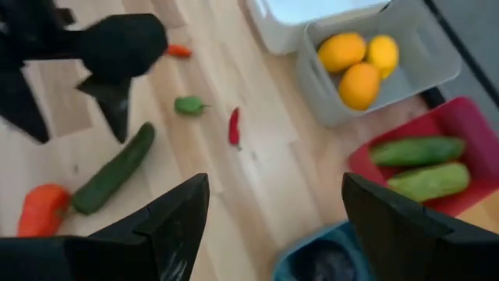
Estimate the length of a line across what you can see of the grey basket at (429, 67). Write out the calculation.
Real size ~ 21.3 cm
Opposite edges: (299, 83), (441, 29)
Size in pixels = sqrt((441 - 299)**2 + (83 - 29)**2) = 152 px
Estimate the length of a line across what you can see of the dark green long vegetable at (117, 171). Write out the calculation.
Real size ~ 3.0 cm
Opposite edges: (109, 162), (126, 180)
Size in pixels = sqrt((126 - 109)**2 + (180 - 162)**2) = 25 px
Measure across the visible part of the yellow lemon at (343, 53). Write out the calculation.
Real size ~ 4.8 cm
Opposite edges: (335, 36), (349, 65)
Size in pixels = sqrt((349 - 335)**2 + (65 - 36)**2) = 32 px
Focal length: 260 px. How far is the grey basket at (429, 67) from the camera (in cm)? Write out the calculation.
Distance from the camera = focal length * real size / size in pixels = 260 * 21.3 / 152 = 36.4 cm
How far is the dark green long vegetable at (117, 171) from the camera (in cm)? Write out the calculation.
Distance from the camera = focal length * real size / size in pixels = 260 * 3.0 / 25 = 31.2 cm
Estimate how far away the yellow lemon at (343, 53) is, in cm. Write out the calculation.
Distance from the camera = focal length * real size / size in pixels = 260 * 4.8 / 32 = 39.0 cm
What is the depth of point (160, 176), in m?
0.334
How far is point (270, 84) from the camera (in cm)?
39.0
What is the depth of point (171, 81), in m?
0.372
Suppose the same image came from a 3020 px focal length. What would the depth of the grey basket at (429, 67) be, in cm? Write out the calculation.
Distance from the camera = focal length * real size / size in pixels = 3020 * 21.3 / 152 = 423.2 cm
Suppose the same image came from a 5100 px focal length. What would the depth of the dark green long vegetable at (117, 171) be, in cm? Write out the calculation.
Distance from the camera = focal length * real size / size in pixels = 5100 * 3.0 / 25 = 612.0 cm
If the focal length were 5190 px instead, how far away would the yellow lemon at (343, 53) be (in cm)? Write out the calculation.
Distance from the camera = focal length * real size / size in pixels = 5190 * 4.8 / 32 = 778.5 cm
